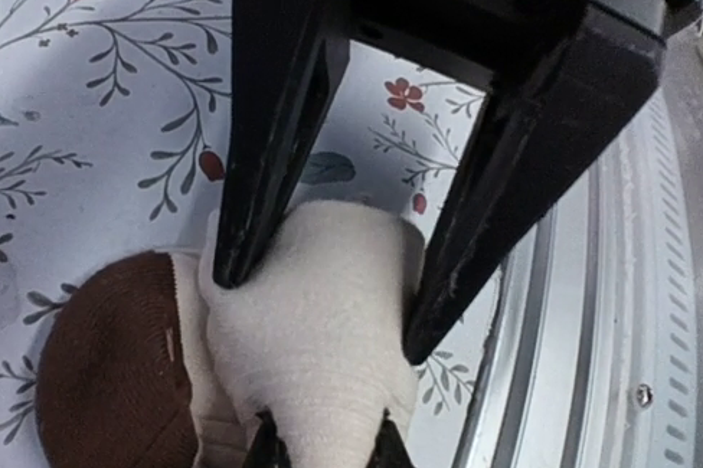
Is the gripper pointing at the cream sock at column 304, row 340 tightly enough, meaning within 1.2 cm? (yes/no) no
